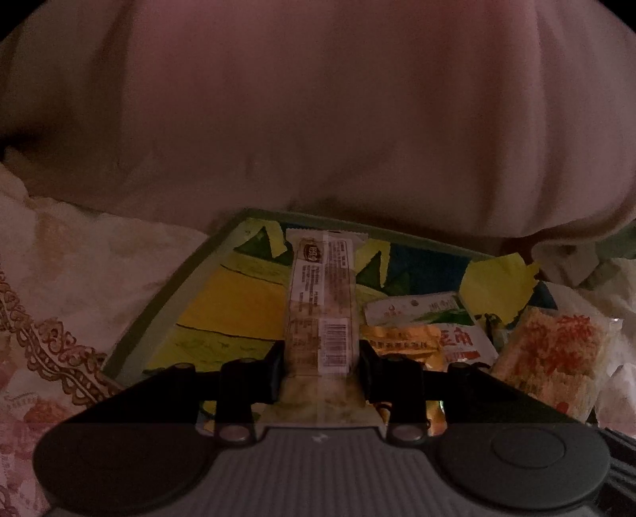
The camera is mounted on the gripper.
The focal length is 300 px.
Which of the barcoded snack bar at x=320, y=302 and the tray at x=167, y=314 is the camera farther from?
Answer: the tray
How far does the point at x=395, y=350 lie from the point of view of this shot?
Answer: about 0.191 meters
ok so the point at x=346, y=366 and the point at x=329, y=92, which one is further away from the camera in this shot
Answer: the point at x=329, y=92
What's the distance from my viewpoint to the point at x=334, y=80?
Answer: about 0.337 meters
quick q: the point at x=365, y=221 farther from cam than the point at x=447, y=167? Return a boolean.
Answer: true
